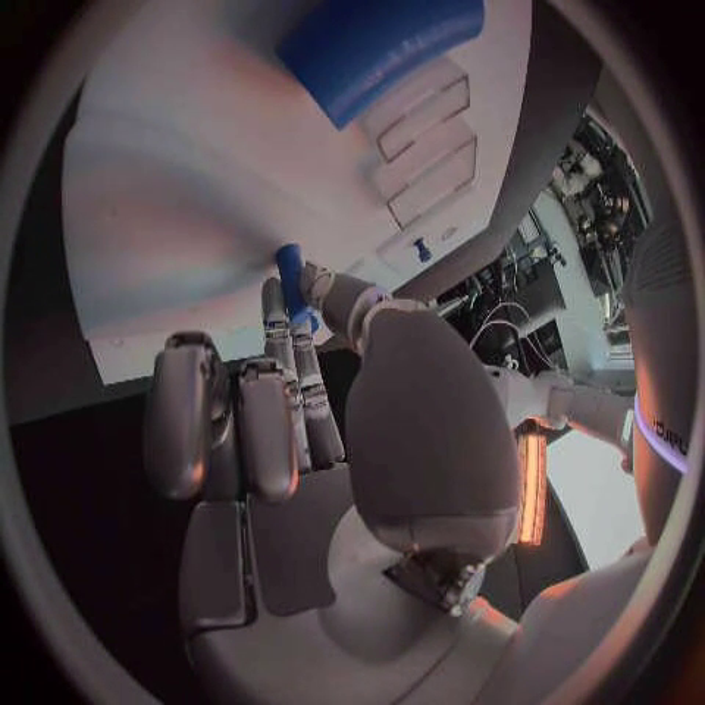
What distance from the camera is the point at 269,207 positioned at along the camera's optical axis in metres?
0.09

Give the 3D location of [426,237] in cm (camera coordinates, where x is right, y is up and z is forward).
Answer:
(8.7, 10.0, 19.2)

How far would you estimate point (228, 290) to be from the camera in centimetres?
13.1

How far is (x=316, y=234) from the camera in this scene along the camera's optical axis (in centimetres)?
13.0

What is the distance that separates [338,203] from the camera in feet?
0.37

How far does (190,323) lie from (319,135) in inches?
5.72

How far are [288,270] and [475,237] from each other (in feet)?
1.08

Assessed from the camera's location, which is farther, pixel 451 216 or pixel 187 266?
pixel 451 216

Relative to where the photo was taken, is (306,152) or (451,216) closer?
(306,152)

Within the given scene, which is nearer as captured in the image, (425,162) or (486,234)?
(425,162)

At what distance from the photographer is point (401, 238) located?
17.7 cm

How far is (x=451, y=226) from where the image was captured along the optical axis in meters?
0.19

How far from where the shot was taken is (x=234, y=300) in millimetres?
145

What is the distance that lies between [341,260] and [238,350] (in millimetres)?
161

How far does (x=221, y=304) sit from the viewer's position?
140 mm

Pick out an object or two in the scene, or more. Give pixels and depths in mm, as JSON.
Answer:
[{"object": "small blue peg", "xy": [290, 273], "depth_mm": 115}]

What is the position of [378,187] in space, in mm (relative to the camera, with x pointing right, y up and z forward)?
(21, 88, 115)

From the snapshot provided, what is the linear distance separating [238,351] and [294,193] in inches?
7.82
